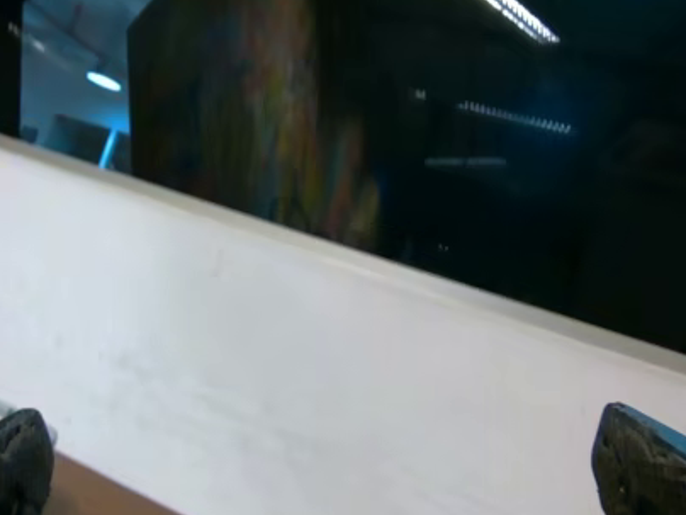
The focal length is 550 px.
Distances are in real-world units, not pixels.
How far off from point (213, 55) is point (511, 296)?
0.503 m

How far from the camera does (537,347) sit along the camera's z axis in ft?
2.017

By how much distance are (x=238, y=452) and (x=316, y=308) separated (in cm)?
19.9

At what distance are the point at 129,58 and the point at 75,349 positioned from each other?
0.417m

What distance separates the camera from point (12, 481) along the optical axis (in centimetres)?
8.2

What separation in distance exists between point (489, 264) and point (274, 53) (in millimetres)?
390

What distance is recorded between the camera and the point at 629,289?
62.3 centimetres

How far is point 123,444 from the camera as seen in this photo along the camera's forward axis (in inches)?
27.08

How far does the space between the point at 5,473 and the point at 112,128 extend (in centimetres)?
77.1

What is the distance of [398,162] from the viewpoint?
0.682 meters

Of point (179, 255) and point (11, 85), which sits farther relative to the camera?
point (11, 85)

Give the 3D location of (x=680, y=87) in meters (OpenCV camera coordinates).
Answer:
(0.378, -0.191, 0.637)

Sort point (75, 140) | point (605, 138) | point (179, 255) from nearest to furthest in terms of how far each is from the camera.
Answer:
point (605, 138) → point (179, 255) → point (75, 140)

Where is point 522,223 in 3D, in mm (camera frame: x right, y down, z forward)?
(206, -39, 650)

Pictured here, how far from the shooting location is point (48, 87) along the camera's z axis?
0.796 meters

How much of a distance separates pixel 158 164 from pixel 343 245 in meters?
0.286

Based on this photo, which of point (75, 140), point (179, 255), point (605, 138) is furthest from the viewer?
point (75, 140)

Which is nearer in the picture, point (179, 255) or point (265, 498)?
point (265, 498)

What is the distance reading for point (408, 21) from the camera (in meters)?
0.698

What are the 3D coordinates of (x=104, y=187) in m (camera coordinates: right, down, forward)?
(-0.331, -0.097, 0.744)

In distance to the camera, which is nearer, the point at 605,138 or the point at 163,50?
the point at 605,138

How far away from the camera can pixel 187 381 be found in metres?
0.684

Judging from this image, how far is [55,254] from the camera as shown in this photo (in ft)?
2.446
